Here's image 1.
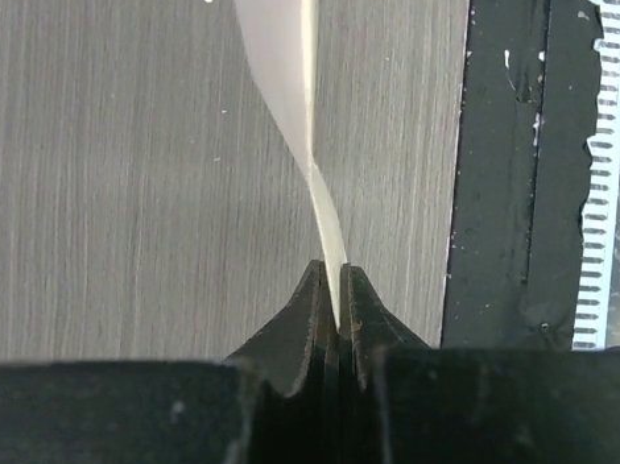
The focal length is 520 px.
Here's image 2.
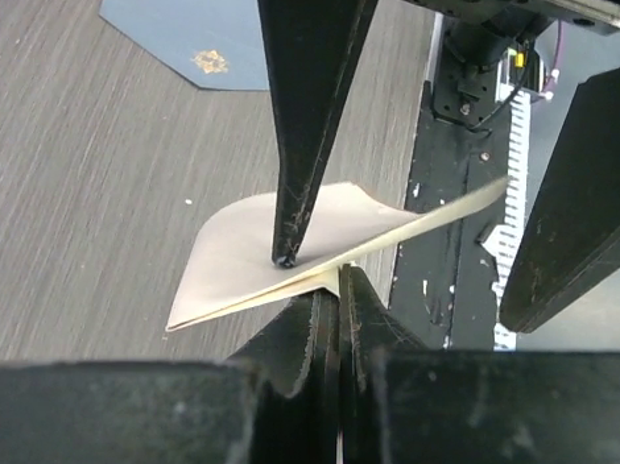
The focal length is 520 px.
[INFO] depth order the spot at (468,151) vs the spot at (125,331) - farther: spot at (468,151)
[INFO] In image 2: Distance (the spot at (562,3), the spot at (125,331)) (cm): 37.5
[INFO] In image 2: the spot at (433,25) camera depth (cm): 56.6
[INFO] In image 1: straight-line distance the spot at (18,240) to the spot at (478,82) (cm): 34.9
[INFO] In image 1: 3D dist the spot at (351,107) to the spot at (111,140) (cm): 17.2
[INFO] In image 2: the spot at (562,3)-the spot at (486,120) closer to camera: spot at (562,3)
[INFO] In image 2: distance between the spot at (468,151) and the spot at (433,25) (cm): 15.9
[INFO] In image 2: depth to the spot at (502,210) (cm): 51.0
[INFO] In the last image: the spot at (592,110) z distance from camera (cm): 13.3
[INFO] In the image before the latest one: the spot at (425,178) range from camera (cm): 37.7
